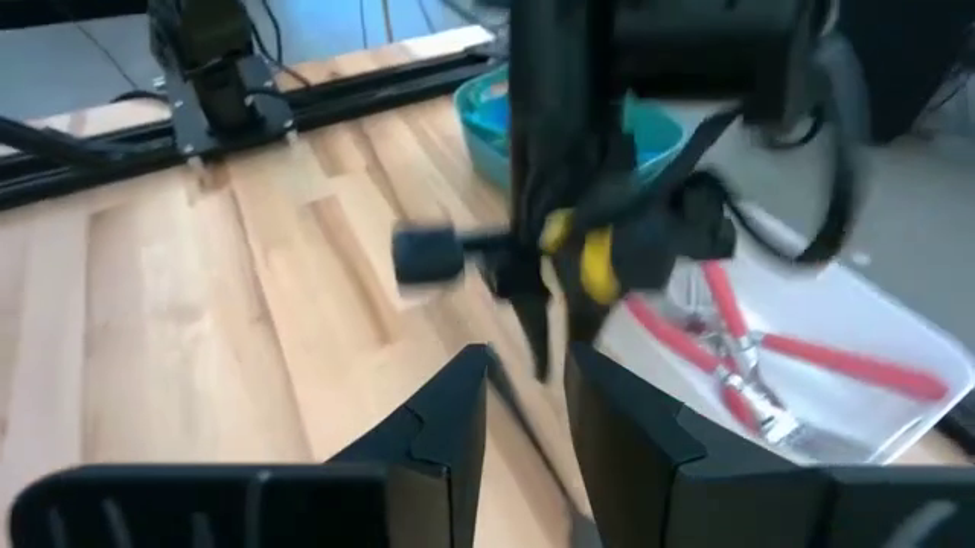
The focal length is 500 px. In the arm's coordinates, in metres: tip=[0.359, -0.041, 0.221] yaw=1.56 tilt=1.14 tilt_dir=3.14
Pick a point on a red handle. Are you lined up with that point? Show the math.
Red handle: pixel (878, 372)
Spot straight below the gripper: below the picture
Error right in the picture ≈ 0.229 m
Error up in the picture ≈ 0.106 m
Picture right, in the arm's axes = (cos(yaw), sin(yaw)) = (cos(1.56), sin(1.56)) = (0.011, 1.000)
Picture up, in the arm's axes = (-sin(yaw), cos(yaw)) = (-1.000, 0.011)
Move = error right * picture right + error up * picture up = 0.229 * (0.011, 1.000) + 0.106 * (-1.000, 0.011) = (-0.103, 0.230) m
New position = tip + move = (0.359, -0.041) + (-0.103, 0.230) = (0.256, 0.189) m
Distance to move = sqrt((-0.103)^2 + 0.230^2) = 0.252 m
Lined up (within 0.02 m)? 0.252 >= 0.02, so no
